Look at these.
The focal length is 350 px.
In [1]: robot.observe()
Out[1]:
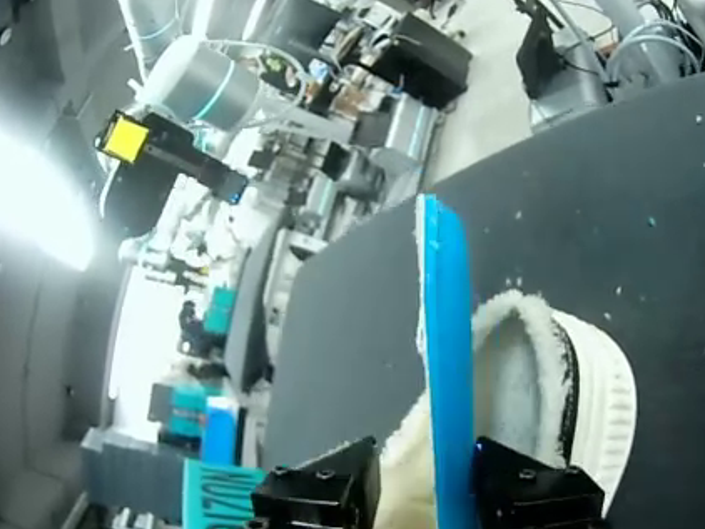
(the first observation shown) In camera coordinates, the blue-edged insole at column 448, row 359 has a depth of nine centimetres.
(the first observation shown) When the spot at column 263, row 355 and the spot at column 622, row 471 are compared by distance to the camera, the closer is the spot at column 622, row 471.
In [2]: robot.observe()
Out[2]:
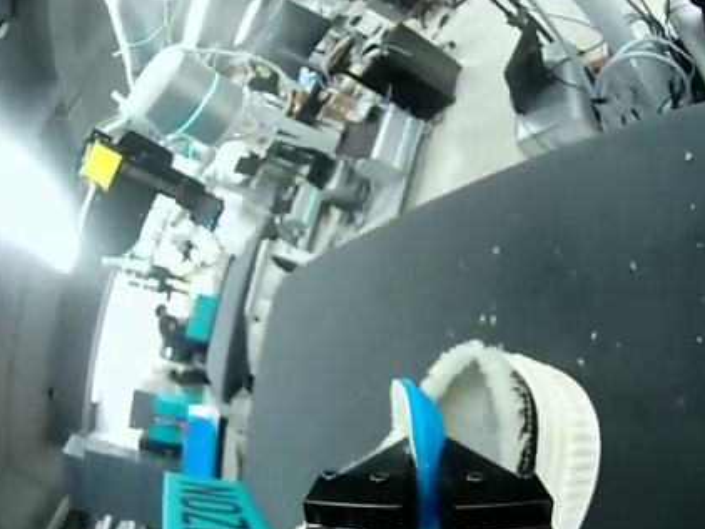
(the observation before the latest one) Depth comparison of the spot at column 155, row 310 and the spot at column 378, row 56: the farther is the spot at column 155, row 310.
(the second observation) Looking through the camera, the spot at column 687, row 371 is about eight centimetres away.
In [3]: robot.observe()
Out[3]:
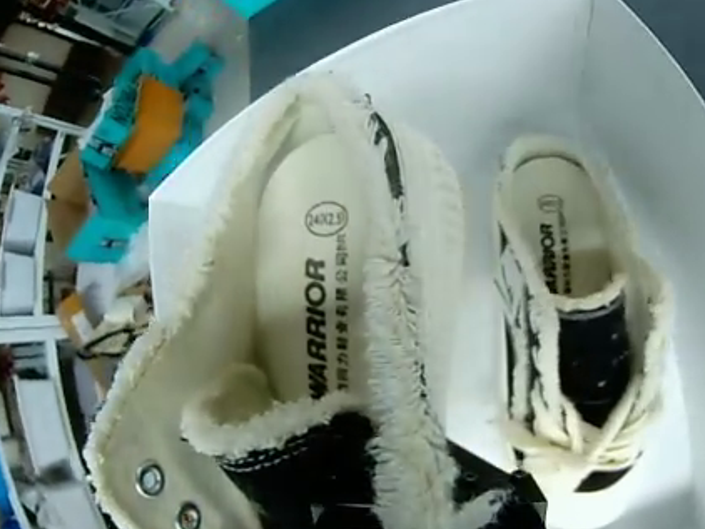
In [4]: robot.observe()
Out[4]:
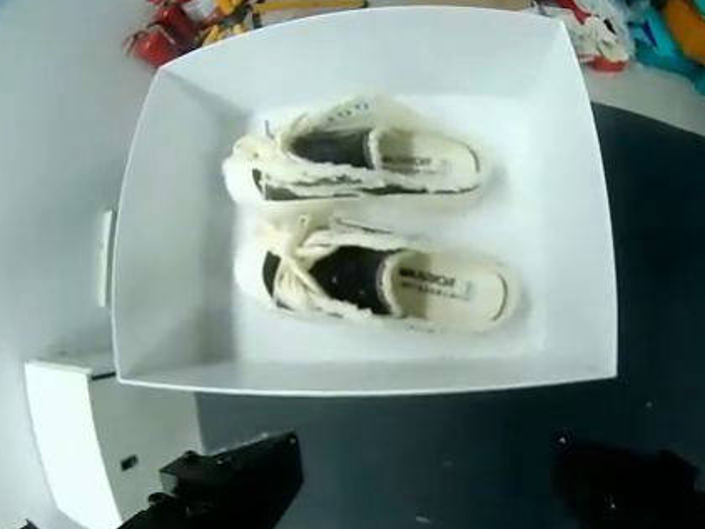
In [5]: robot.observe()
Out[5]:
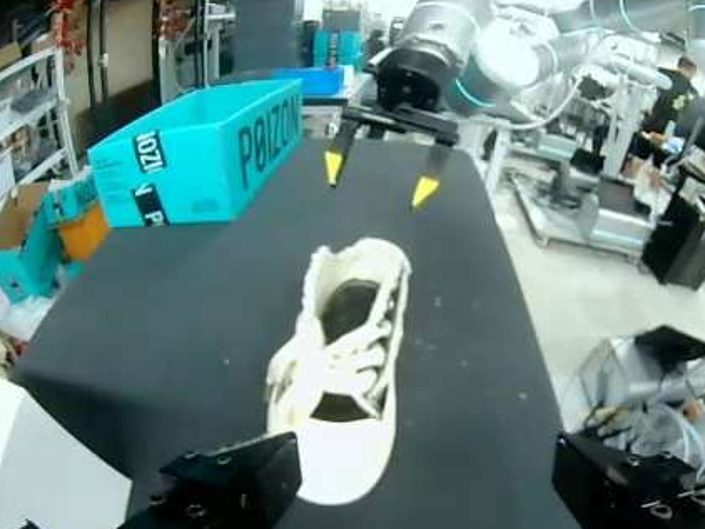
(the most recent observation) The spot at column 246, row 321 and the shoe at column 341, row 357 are seventeen centimetres apart.
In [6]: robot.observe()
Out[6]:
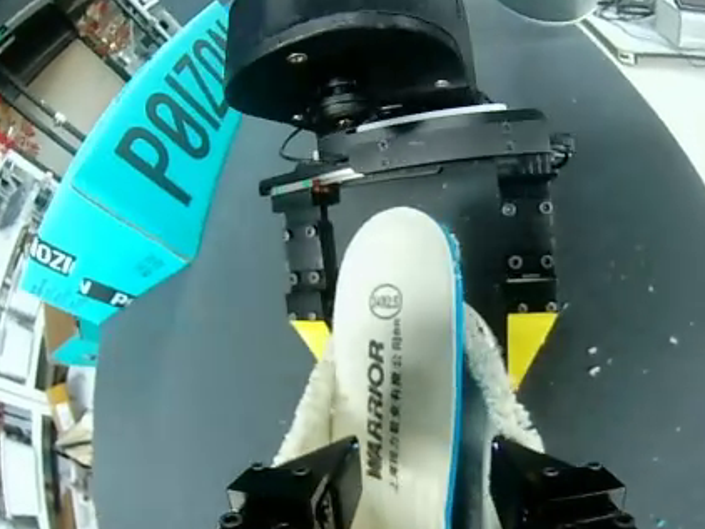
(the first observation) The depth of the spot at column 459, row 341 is ten centimetres.
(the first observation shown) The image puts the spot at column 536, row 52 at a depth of seventy-three centimetres.
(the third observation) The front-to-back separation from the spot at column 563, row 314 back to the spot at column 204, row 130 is one hundred forty-two centimetres.
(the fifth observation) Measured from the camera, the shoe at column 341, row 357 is twenty-three centimetres away.
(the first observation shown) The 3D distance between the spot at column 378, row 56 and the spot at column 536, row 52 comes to one hundred thirty-three centimetres.
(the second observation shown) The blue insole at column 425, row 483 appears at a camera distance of eight centimetres.
